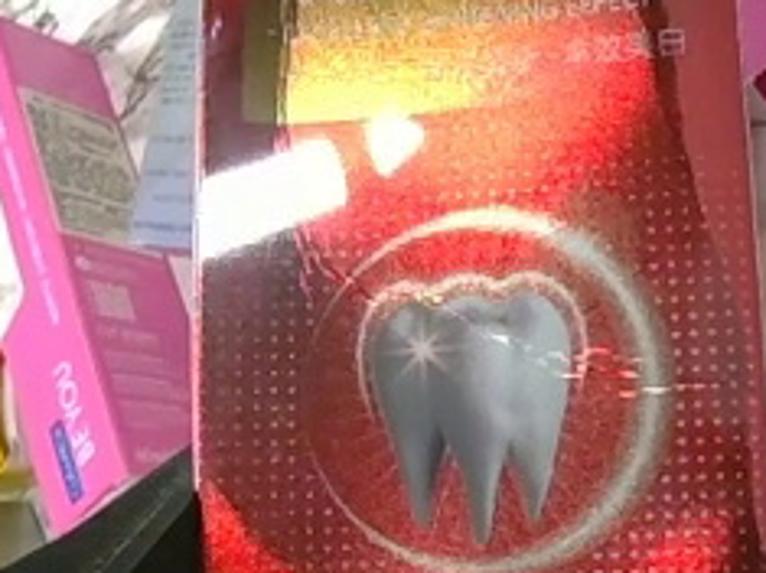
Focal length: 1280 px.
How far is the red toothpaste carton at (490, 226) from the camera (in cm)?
12.5
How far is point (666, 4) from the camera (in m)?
0.125
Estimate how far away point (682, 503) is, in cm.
11.8
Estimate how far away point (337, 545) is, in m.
0.120
